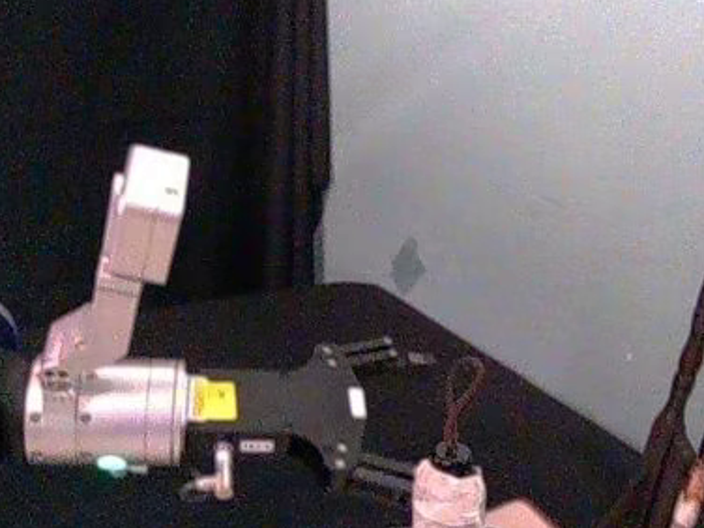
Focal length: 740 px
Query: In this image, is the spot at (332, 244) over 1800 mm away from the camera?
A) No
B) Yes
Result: A
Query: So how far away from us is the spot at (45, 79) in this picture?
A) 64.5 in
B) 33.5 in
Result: B
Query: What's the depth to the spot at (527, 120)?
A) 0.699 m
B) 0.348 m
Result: A
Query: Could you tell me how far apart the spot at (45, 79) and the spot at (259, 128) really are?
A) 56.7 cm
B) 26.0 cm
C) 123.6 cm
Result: B
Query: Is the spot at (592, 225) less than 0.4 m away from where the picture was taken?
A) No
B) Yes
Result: A
